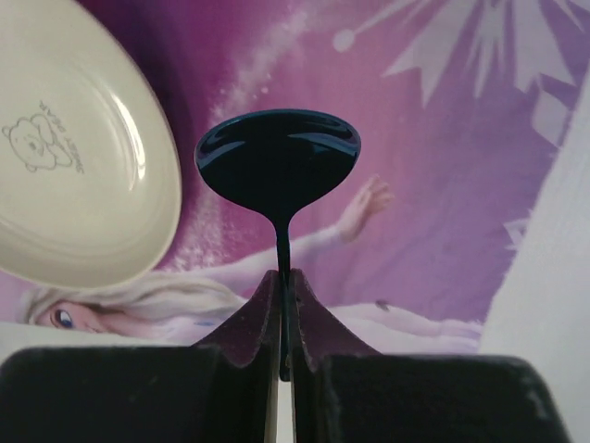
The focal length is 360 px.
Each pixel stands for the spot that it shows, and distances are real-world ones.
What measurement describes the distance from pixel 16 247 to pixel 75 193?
76 mm

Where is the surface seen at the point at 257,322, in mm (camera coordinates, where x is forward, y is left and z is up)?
(89, 9, -25)

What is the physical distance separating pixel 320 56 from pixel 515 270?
176 mm

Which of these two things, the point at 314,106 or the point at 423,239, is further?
the point at 423,239

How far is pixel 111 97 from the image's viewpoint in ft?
0.648

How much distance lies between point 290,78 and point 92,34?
0.328 feet

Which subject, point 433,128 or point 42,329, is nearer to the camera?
point 433,128

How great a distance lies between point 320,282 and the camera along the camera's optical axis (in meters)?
0.251

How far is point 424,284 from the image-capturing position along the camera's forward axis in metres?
0.241

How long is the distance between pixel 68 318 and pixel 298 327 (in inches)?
11.60

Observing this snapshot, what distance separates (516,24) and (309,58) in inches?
3.67

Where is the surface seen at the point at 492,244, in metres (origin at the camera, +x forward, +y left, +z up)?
(0.220, -0.120, -0.014)

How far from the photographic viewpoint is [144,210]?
23.5 centimetres

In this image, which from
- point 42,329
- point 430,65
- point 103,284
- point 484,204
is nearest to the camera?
point 430,65

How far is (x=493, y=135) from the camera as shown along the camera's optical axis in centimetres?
18.6

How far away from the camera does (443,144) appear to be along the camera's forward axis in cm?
19.2

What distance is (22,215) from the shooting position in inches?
9.88

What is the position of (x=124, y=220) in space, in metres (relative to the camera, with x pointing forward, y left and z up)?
(0.241, 0.114, 0.001)

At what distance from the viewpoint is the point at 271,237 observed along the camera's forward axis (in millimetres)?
237

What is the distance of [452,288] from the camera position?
9.49 inches

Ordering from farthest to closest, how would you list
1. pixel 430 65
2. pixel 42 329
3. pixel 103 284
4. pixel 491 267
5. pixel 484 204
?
pixel 42 329 → pixel 103 284 → pixel 491 267 → pixel 484 204 → pixel 430 65

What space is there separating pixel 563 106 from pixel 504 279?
0.360ft

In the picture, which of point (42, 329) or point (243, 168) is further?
point (42, 329)
